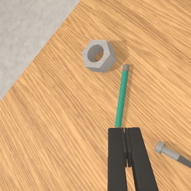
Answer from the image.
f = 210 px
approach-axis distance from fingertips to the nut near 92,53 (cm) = 15.0
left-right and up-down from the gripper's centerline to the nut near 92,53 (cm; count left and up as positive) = (3.4, 4.4)
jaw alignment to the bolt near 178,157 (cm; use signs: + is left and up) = (-5.9, -4.8)
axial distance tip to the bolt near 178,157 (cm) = 3.9
